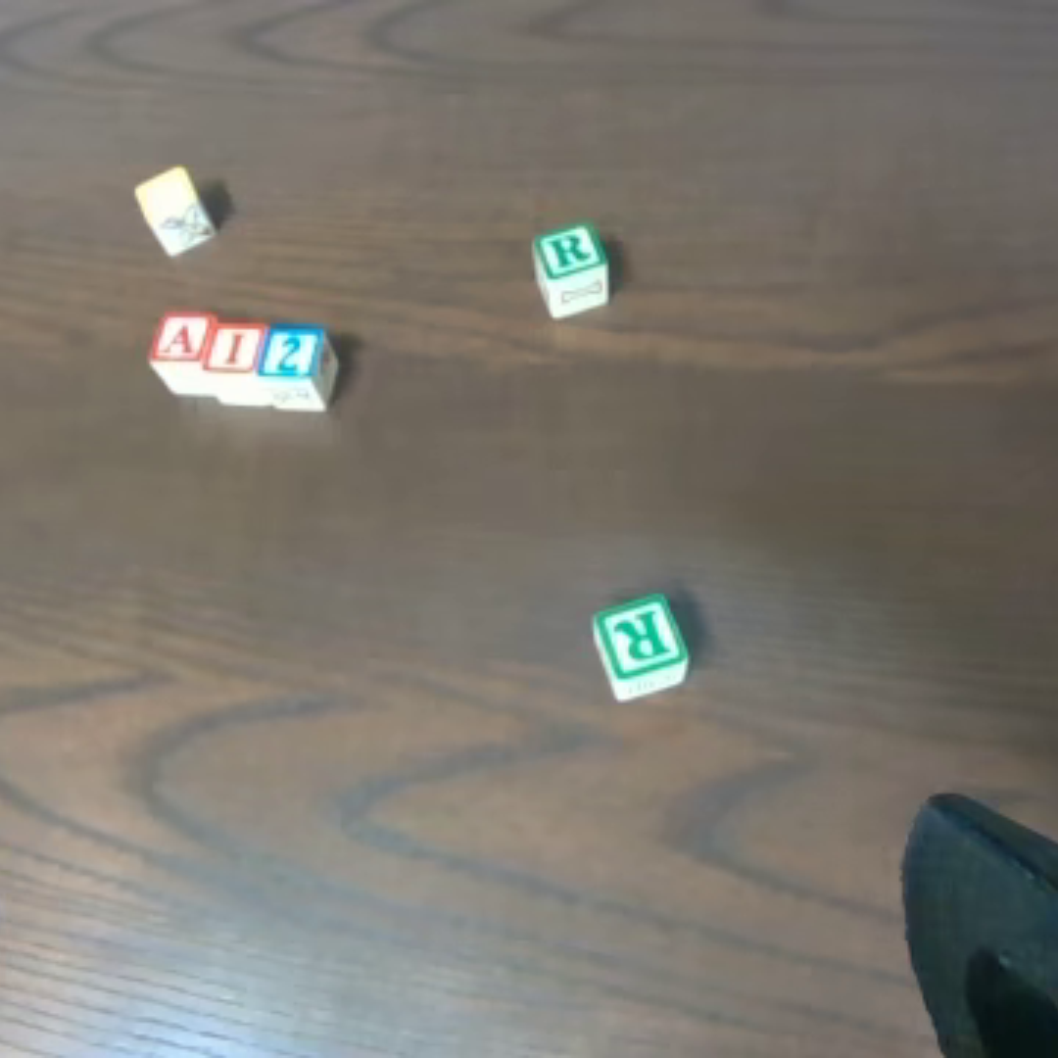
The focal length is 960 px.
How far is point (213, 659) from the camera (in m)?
0.440
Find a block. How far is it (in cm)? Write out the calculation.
Position in the image: (633, 630)
Opposite edges: (626, 603), (655, 689)
Span in the image = √((655 − 626)² + (689 − 603)²) = 91 px
True span ≈ 3.6 cm
Depth = focal length × true span / span in the image = 960 × 3.6 / 91 = 38.0 cm
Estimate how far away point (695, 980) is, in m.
0.348
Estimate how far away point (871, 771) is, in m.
0.366
